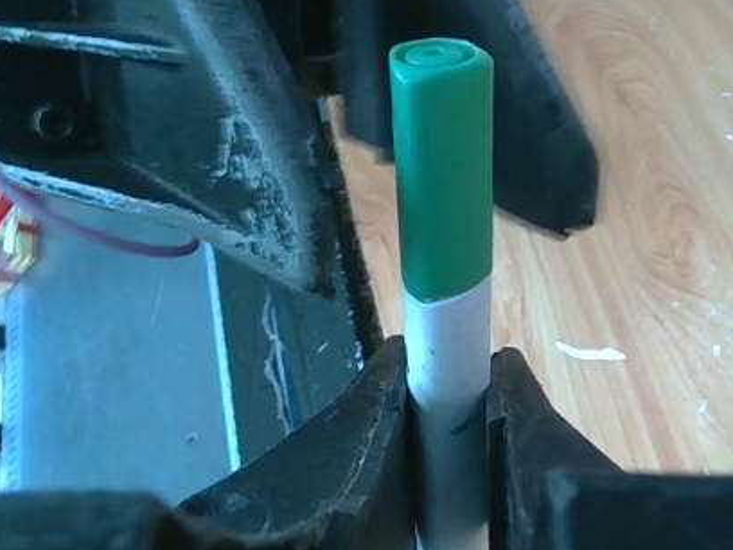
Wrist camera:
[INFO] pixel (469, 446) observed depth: 113 millimetres
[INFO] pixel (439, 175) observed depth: 93 millimetres
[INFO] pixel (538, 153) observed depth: 111 millimetres
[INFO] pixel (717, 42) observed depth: 290 millimetres
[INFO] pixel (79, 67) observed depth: 140 millimetres
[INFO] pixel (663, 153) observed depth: 299 millimetres
